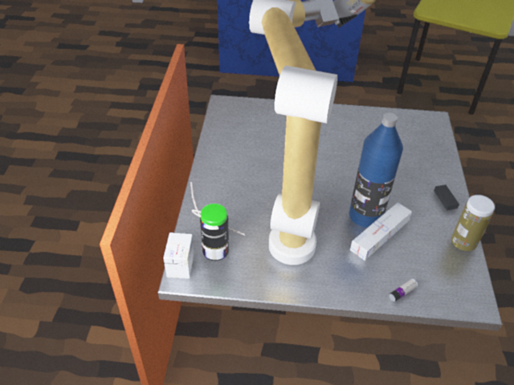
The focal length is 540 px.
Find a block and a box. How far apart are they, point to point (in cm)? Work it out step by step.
Block: pixel (446, 197), depth ≈ 139.2 cm
Box: pixel (381, 231), depth ≈ 128.4 cm
Gap across the image ≈ 20.9 cm
Depth gap = 139.2 - 128.4 = 10.8 cm
Distance = sqrt(gap across the image^2 + depth gap^2) = sqrt(20.9^2 + 10.8^2) = 23.5 cm
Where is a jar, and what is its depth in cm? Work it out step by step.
Position in the image: (472, 222)
Edge pixels: (460, 216), (485, 229)
Span in pixels = sqrt((485 - 460)^2 + (229 - 216)^2) = 28 px
Real span ≈ 6.1 cm
Distance = focal length * real span / span in pixels = 540 * 6.1 / 28 = 117.6 cm
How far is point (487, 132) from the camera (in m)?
2.67
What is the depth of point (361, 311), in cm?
117.1
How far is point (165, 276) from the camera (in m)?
1.22
